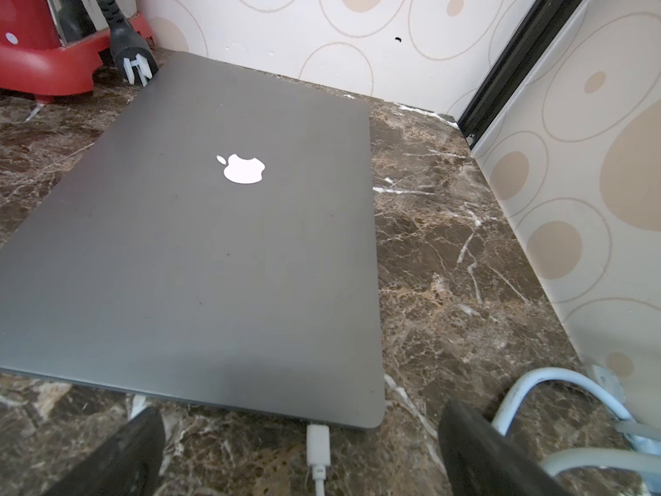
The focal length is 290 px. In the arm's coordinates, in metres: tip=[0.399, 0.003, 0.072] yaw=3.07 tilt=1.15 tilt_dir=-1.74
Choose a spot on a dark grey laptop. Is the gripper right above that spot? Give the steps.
Dark grey laptop: at (183, 249)
Going straight down, the gripper lands at: (279, 445)
Gap right in the image ≈ -0.067 m
Gap up in the image ≈ 0.090 m
Image right, in the arm's axes = (cos(yaw), sin(yaw)) = (cos(3.07), sin(3.07)) = (-0.997, 0.072)
Image up, in the arm's axes = (-sin(yaw), cos(yaw)) = (-0.072, -0.997)
Move = gap right × image right + gap up × image up = -0.067 × (-0.997, 0.072) + 0.090 × (-0.072, -0.997) = (0.060, -0.095) m
New position = tip + move = (0.399, 0.003) + (0.060, -0.095) = (0.459, -0.092) m
Distance to move = √(0.060² + (-0.095)²) = 0.112 m
Lined up (within 0.02 m)? 0.112 ≥ 0.02, so no
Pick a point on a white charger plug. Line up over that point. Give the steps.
White charger plug: at (318, 438)
Going straight down, the gripper lands at: (279, 445)
Gap right in the image ≈ 0.016 m
Gap up in the image ≈ 0.002 m
Image right, in the arm's axes = (cos(yaw), sin(yaw)) = (cos(3.07), sin(3.07)) = (-0.997, 0.072)
Image up, in the arm's axes = (-sin(yaw), cos(yaw)) = (-0.072, -0.997)
Move = gap right × image right + gap up × image up = 0.016 × (-0.997, 0.072) + 0.002 × (-0.072, -0.997) = (-0.016, -0.001) m
New position = tip + move = (0.399, 0.003) + (-0.016, -0.001) = (0.383, 0.002) m
Distance to move = √((-0.016)² + (-0.001)²) = 0.016 m
Lined up to begin with (within 0.02 m)? 0.016 < 0.02, so yes
